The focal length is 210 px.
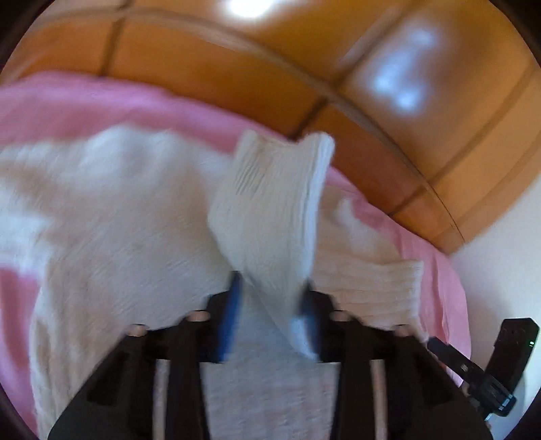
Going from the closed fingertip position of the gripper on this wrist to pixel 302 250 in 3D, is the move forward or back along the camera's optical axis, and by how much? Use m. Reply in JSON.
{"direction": "back", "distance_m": 0.027}

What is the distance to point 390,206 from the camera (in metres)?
0.47

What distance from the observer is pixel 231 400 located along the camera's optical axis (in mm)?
92

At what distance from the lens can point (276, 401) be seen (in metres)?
0.10

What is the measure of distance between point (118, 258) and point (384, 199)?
1.683 ft

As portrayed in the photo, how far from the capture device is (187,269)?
129mm

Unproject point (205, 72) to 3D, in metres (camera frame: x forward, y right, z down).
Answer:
(0.236, -0.096, -0.227)

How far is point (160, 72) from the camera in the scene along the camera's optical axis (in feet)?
0.72

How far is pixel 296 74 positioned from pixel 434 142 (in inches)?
12.70

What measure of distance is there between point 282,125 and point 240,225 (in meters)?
0.25

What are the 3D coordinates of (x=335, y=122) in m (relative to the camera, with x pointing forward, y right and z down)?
(0.311, 0.111, -0.175)

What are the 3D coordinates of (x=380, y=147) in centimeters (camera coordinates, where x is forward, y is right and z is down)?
(34.2, 21.3, -15.2)

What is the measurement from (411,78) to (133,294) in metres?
0.45

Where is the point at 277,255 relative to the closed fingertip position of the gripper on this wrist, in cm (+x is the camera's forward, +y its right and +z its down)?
(-1.8, 0.4, -1.8)

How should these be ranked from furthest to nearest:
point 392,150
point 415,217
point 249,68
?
point 415,217 → point 392,150 → point 249,68

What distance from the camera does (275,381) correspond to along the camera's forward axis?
0.11 m

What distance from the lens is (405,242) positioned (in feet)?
1.34

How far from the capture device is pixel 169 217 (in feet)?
0.47

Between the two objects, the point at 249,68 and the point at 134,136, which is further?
the point at 249,68

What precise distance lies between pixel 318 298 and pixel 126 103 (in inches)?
11.37

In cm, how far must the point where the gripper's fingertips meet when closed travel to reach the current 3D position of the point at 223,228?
4.7

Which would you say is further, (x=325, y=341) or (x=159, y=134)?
(x=159, y=134)

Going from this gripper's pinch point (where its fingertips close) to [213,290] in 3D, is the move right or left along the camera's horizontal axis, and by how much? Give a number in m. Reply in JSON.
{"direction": "left", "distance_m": 0.038}

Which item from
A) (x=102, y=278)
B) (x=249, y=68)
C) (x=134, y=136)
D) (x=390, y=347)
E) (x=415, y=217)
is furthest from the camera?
(x=415, y=217)

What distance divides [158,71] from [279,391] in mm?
408

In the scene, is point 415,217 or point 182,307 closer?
point 182,307

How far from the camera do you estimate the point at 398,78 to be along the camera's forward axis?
0.23 m
